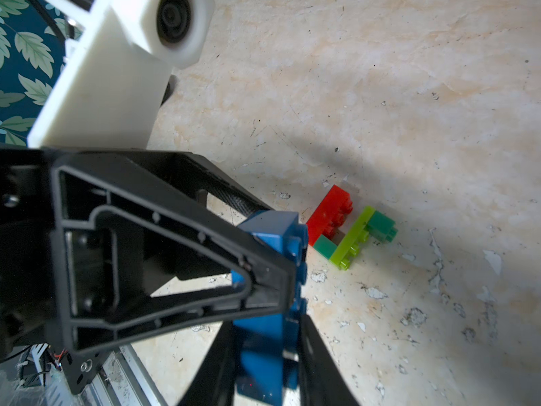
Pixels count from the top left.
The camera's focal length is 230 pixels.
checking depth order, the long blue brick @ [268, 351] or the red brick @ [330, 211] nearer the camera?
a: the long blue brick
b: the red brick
a
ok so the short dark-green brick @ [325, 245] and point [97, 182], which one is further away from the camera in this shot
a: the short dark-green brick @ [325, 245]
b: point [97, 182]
a
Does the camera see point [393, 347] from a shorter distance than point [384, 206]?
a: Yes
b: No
a
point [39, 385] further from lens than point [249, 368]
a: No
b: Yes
b
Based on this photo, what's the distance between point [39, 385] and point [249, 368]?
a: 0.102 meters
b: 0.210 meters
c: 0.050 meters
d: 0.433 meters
d
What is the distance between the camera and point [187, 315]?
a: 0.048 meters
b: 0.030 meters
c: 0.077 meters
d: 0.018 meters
c
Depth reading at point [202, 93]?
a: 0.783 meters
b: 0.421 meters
b
